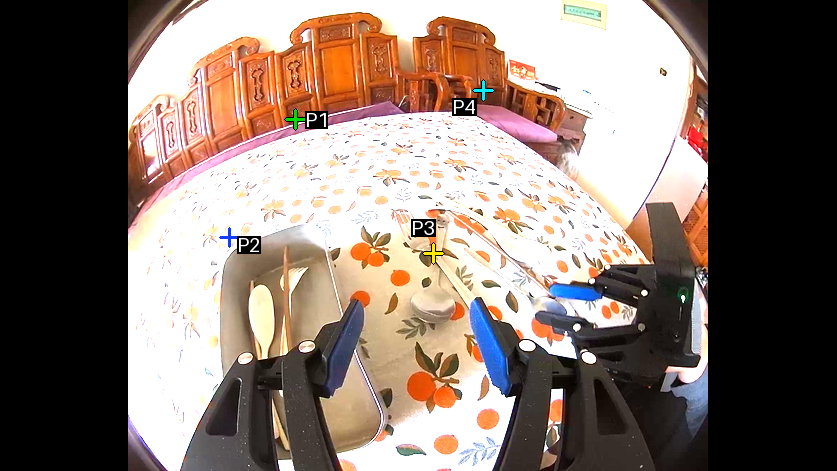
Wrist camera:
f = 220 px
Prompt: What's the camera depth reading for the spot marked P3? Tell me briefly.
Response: The spot marked P3 sits about 0.259 meters away.

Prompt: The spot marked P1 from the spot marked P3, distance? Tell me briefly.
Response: They're about 1.220 meters apart.

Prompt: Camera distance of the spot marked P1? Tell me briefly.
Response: Depth: 0.958 meters.

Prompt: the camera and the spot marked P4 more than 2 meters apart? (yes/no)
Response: no

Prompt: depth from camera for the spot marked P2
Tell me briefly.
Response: Close to 0.263 meters.

